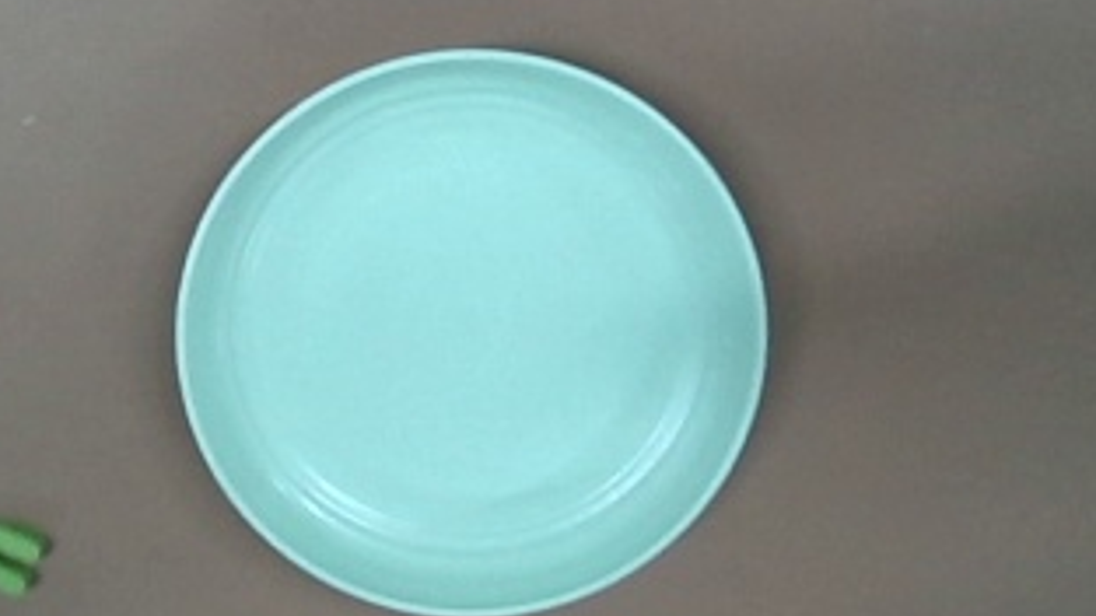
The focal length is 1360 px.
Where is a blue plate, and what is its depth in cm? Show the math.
Position in the image: (477, 313)
Opposite edges: (176, 332), (765, 332)
Size in the image = 765 - 176 = 589 px
Real size ≈ 19.8 cm
Distance from the camera = focal length * real size / size in the image = 1360 * 19.8 / 589 = 45.7 cm
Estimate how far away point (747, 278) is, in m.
0.454
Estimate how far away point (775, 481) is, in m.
0.493
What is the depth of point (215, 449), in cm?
46.2
